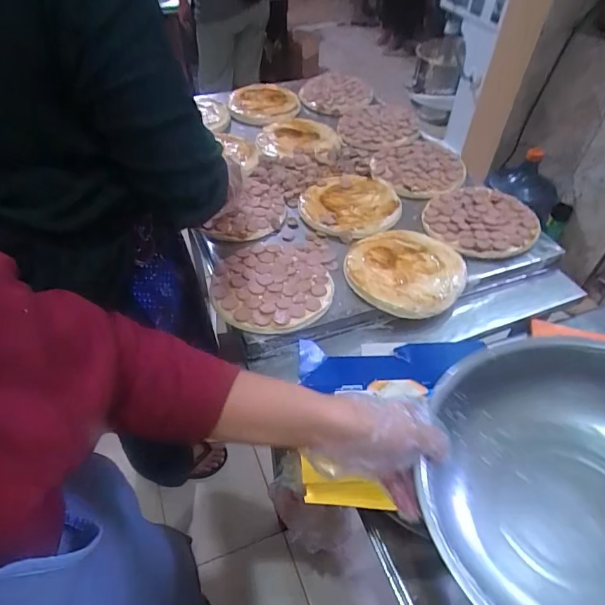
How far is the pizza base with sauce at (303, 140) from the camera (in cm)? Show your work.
Opposite edges: (257, 135), (341, 145)
True size ~ 20.2 cm
Apparent size = sqrt((341 - 257)**2 + (145 - 135)**2) = 85 px
Focal length ~ 430 px
Distance from the camera = focal length * true size / apparent size = 430 * 20.2 / 85 = 102.2 cm
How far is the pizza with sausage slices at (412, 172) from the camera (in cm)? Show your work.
Opposite edges: (373, 176), (457, 154)
True size ~ 18.5 cm
Apparent size = sqrt((457 - 373)**2 + (176 - 154)**2) = 87 px
Distance from the camera = focal length * true size / apparent size = 430 * 18.5 / 87 = 91.4 cm
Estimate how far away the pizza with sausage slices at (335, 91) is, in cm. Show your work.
Opposite edges: (299, 89), (371, 101)
True size ~ 19.7 cm
Apparent size = sqrt((371 - 299)**2 + (101 - 89)**2) = 73 px
Distance from the camera = focal length * true size / apparent size = 430 * 19.7 / 73 = 116.0 cm
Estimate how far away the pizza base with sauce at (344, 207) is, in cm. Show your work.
Opposite edges: (301, 218), (399, 197)
True size ~ 19.7 cm
Apparent size = sqrt((399 - 301)**2 + (218 - 197)**2) = 100 px
Distance from the camera = focal length * true size / apparent size = 430 * 19.7 / 100 = 84.7 cm
